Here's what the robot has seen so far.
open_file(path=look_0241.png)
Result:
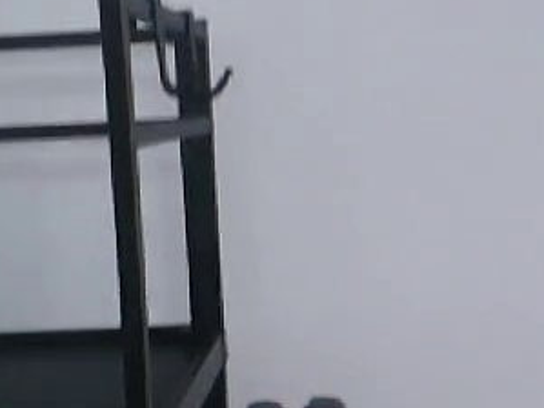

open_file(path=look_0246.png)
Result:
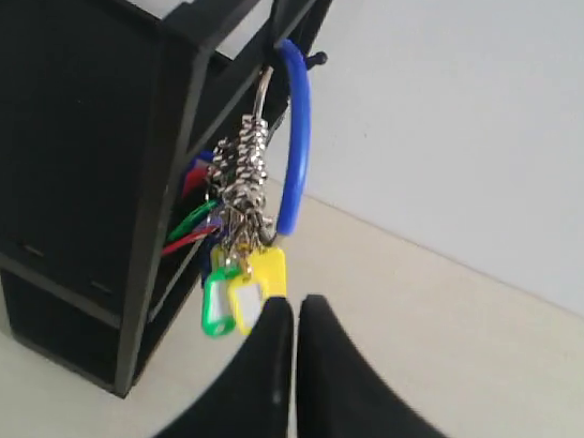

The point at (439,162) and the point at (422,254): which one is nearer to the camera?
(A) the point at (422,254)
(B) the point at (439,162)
(B) the point at (439,162)
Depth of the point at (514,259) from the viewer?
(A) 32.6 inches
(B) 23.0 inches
(B) 23.0 inches
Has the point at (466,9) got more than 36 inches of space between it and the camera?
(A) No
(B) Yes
(A) No
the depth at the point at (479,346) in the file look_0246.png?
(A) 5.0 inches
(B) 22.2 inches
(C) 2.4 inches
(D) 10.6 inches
(B) 22.2 inches
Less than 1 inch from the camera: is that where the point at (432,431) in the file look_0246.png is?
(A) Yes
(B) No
(B) No
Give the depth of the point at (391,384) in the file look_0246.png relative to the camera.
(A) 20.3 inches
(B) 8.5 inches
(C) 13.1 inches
(A) 20.3 inches
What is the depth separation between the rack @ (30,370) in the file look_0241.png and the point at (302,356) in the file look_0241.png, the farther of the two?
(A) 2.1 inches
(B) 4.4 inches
(B) 4.4 inches
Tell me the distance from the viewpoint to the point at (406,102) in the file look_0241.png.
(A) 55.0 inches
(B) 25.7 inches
(B) 25.7 inches
